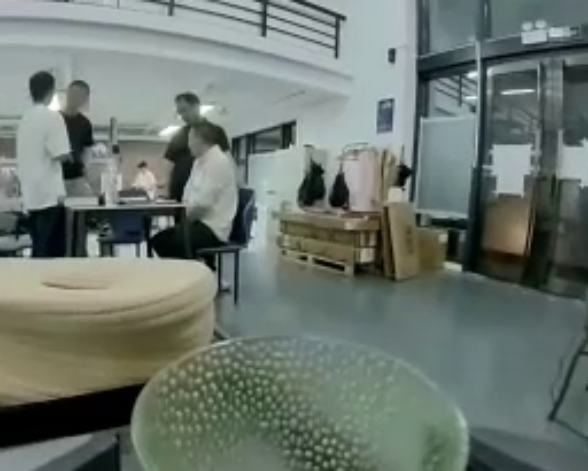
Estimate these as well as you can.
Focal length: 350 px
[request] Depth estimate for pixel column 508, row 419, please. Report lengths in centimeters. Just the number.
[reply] 120.6
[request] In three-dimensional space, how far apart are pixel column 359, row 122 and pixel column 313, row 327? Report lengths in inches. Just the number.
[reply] 143.8
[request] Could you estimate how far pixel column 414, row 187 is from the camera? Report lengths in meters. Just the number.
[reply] 4.592
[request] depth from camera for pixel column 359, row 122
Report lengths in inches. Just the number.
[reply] 193.7
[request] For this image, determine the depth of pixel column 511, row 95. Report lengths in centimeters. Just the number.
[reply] 342.8
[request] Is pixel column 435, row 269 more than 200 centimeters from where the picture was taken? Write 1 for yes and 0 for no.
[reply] 1
